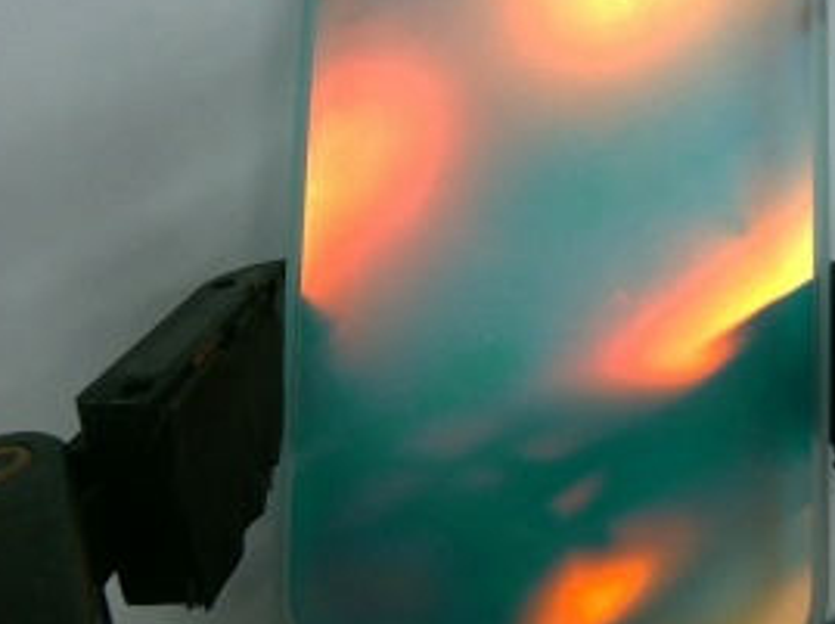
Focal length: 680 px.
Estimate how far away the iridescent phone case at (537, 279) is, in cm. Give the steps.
True span ≈ 6.5 cm
Edges: (293, 279), (821, 279)
Apparent span = 821 - 293 = 528 px
Distance from the camera = focal length · true span / apparent span = 680 · 6.5 / 528 = 8.4 cm
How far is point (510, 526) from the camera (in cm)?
8.1
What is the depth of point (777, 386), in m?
0.082
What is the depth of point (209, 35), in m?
0.105
